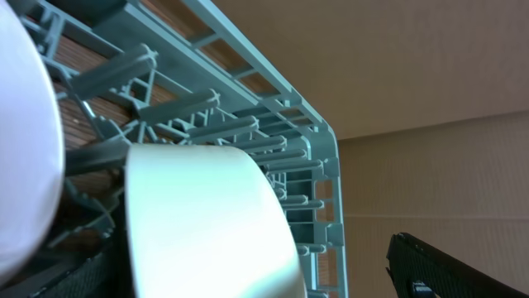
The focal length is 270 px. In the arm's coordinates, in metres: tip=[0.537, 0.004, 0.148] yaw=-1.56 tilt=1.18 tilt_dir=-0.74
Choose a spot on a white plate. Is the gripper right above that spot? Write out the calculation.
White plate: pixel (212, 244)
Spot straight below the gripper: (261, 246)
Error right in the image ≈ -0.023 m
Error up in the image ≈ 0.001 m
Image right, in the arm's axes = (cos(yaw), sin(yaw)) = (cos(-1.56), sin(-1.56)) = (0.011, -1.000)
Image up, in the arm's axes = (-sin(yaw), cos(yaw)) = (1.000, 0.011)
Move = error right × image right + error up × image up = -0.023 × (0.011, -1.000) + 0.001 × (1.000, 0.011) = (0.001, 0.023) m
Target = tip + move = (0.537, 0.004) + (0.001, 0.023) = (0.538, 0.027) m
Distance to move = √(0.001² + 0.023²) = 0.023 m
Lined up (within 0.02 m)? 0.023 ≥ 0.02, so no
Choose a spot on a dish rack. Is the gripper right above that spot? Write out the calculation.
Dish rack: pixel (199, 98)
Spot straight below the gripper: (261, 246)
Error right in the image ≈ 0.029 m (as if seen from straight overhead; perspective puts the point's pixel left of the landing spot)
Error up in the image ≈ 0.091 m
Image right, in the arm's axes = (cos(yaw), sin(yaw)) = (cos(-1.56), sin(-1.56)) = (0.011, -1.000)
Image up, in the arm's axes = (-sin(yaw), cos(yaw)) = (1.000, 0.011)
Move = error right × image right + error up × image up = 0.029 × (0.011, -1.000) + 0.091 × (1.000, 0.011) = (0.091, -0.028) m
Target = tip + move = (0.537, 0.004) + (0.091, -0.028) = (0.628, -0.024) m
Distance to move = √(0.091² + (-0.028)²) = 0.095 m
Lined up (within 0.02 m)? 0.095 ≥ 0.02, so no
